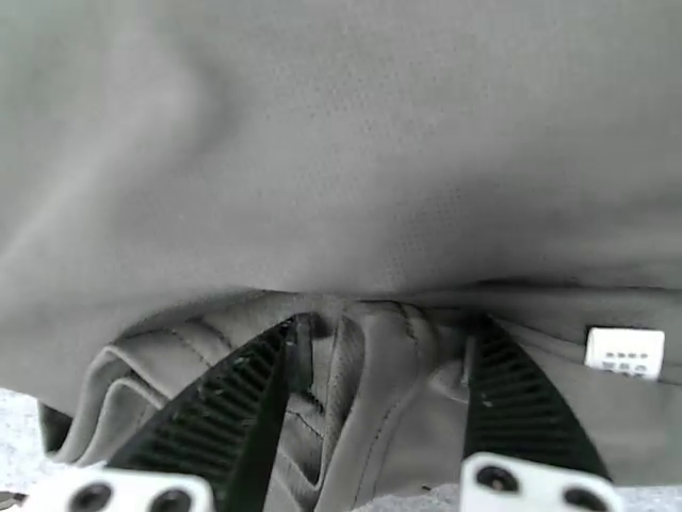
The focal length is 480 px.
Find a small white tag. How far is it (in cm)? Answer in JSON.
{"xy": [626, 353], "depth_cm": 14.9}
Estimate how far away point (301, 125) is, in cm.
12.6
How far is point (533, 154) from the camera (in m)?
0.123
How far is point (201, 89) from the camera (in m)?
0.123
